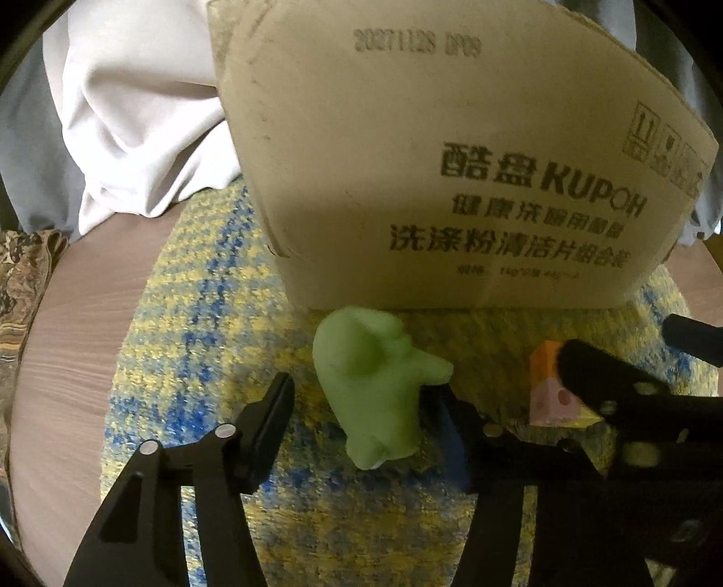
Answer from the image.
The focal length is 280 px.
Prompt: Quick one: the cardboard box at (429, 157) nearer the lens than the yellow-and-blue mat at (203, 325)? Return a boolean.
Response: true

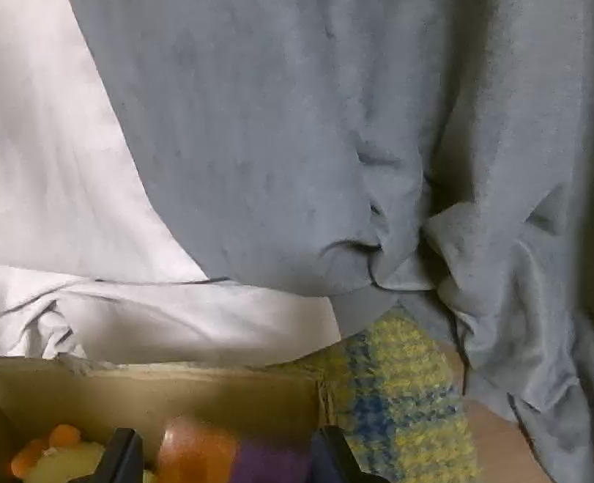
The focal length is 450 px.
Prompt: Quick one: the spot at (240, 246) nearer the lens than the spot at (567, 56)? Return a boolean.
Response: false

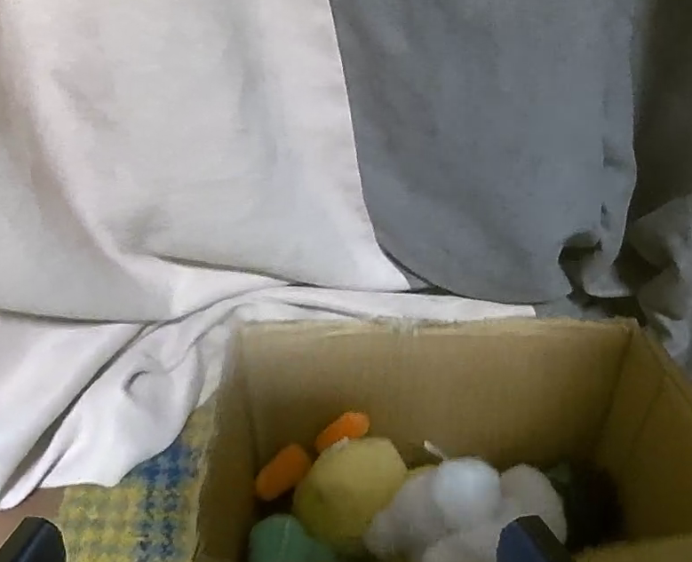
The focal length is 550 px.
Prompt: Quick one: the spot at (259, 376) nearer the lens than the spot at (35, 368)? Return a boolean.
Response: true

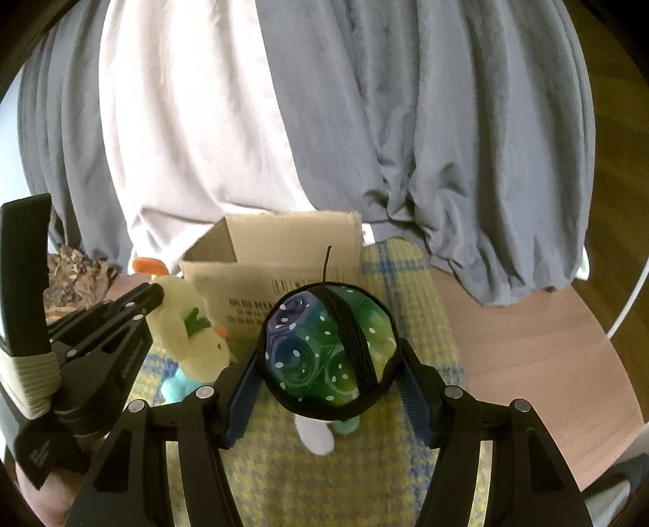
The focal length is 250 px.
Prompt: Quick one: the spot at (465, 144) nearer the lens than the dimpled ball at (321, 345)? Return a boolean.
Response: false

